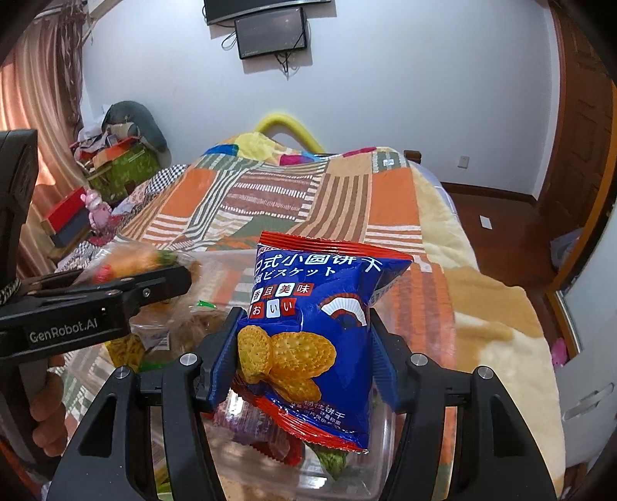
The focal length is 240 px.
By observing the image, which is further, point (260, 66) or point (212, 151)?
point (260, 66)

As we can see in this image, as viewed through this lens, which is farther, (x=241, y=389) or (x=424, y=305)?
(x=424, y=305)

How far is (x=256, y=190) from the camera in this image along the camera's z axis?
52.3 cm

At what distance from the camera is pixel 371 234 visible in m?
0.398

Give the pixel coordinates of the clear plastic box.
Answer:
(359,474)

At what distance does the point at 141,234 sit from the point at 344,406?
620 millimetres

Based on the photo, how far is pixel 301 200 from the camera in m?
0.507

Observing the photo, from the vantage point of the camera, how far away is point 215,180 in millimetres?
606

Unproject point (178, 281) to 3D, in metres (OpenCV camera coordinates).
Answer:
(-0.075, 0.016, 0.133)

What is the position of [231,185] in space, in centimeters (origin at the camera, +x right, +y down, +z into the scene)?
(-17.1, -17.2, 54.6)

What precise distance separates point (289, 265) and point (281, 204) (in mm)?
408

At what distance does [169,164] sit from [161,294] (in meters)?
1.868

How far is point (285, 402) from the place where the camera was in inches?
3.28

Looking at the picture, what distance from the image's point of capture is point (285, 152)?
0.746 metres

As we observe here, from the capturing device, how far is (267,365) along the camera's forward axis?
0.081 meters

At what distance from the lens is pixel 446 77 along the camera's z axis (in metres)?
0.922

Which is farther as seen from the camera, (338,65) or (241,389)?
(338,65)

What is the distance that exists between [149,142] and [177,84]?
0.464 meters
